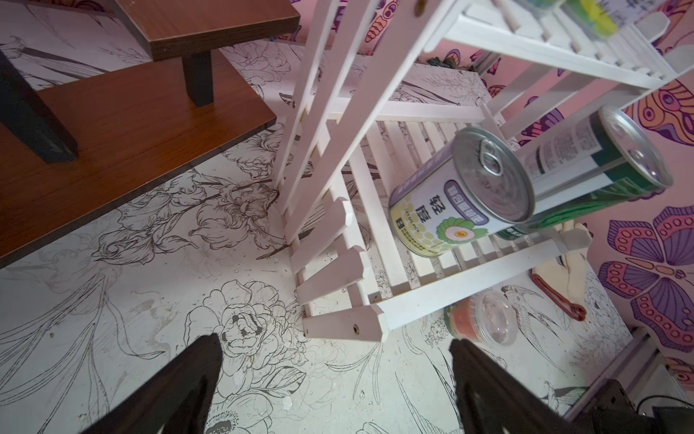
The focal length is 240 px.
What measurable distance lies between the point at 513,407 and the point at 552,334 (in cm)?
51.7

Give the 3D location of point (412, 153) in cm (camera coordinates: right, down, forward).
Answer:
(8.7, -6.4, 27.9)

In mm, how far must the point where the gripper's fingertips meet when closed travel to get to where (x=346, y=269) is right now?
81

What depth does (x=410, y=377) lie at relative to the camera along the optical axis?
311mm

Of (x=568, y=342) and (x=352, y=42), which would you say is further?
(x=568, y=342)

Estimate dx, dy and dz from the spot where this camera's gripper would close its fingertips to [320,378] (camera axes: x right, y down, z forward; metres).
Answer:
(-0.018, 0.125, 0.179)

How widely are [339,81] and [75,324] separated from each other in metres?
0.304

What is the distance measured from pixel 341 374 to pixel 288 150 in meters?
0.250

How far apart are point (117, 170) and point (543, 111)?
49.4 centimetres

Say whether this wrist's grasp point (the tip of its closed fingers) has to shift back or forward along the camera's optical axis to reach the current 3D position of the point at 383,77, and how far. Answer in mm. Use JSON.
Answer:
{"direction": "forward", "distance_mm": 22}

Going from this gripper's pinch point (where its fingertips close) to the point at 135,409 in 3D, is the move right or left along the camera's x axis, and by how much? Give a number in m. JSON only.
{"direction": "left", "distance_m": 0.050}

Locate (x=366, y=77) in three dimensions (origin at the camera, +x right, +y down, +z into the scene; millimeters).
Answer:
(16, -66, 127)

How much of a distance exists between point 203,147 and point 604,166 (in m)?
0.400

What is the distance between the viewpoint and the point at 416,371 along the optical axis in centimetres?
31.7

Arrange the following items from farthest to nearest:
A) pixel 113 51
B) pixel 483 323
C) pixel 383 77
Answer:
pixel 113 51 → pixel 483 323 → pixel 383 77

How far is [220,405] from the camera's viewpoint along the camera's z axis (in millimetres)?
235

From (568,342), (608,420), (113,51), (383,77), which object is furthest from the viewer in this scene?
(568,342)

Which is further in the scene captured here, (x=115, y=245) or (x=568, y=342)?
(x=568, y=342)

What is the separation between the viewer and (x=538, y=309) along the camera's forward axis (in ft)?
1.448

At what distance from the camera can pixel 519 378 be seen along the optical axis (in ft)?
1.214

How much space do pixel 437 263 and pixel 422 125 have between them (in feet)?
0.509

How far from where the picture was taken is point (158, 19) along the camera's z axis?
0.590 ft

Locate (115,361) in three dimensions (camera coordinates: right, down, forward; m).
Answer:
(-0.201, 0.128, 0.221)

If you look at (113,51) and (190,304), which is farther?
(113,51)

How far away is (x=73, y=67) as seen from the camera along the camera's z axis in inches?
12.08

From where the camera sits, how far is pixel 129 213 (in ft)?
0.881

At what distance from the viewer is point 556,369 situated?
40.2 cm
